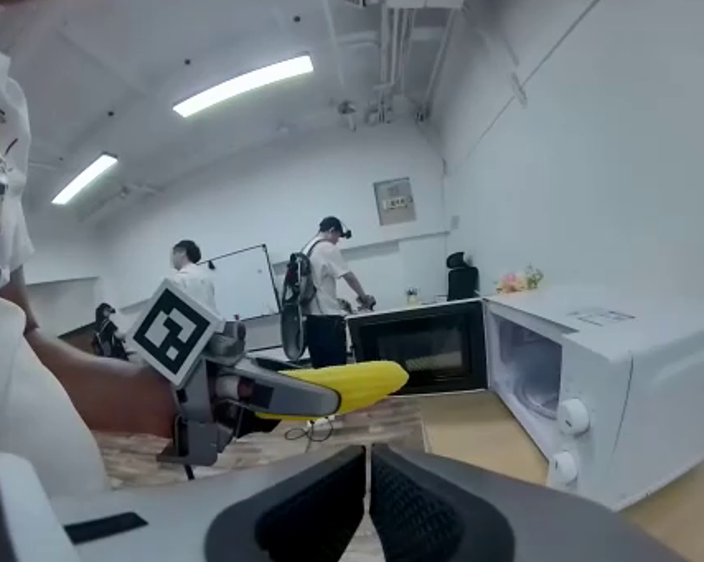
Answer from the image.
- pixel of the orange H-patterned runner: orange H-patterned runner not visible
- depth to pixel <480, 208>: 2.2 m
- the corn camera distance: 0.2 m
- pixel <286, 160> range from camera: 3.2 m
